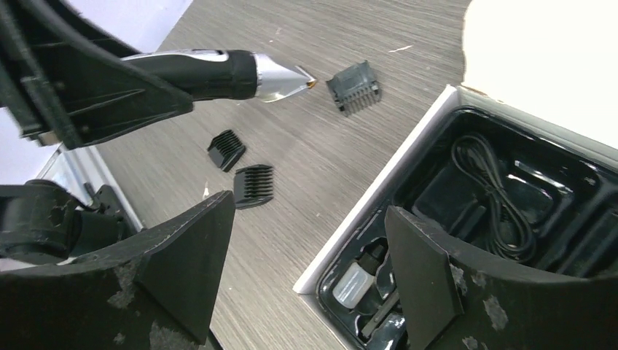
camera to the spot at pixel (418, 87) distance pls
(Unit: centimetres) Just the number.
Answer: 32.4
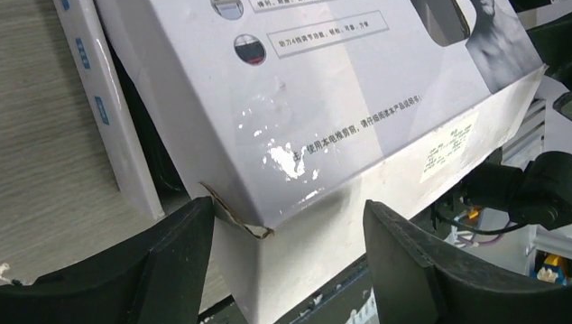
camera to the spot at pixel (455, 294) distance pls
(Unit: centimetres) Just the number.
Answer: 6.4
